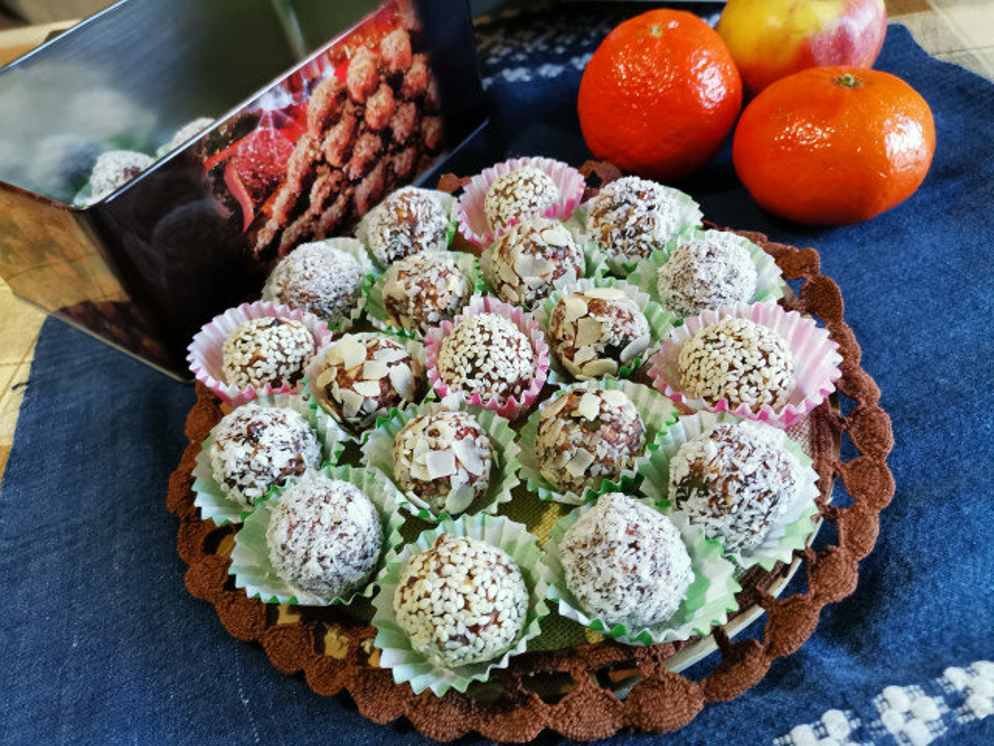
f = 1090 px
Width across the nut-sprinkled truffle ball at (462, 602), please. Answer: ~3.3 cm.
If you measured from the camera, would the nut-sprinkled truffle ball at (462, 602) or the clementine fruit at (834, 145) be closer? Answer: The nut-sprinkled truffle ball.
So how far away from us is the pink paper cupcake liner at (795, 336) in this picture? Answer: ~34.3 cm.
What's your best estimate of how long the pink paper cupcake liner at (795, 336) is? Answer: ~5.8 cm.
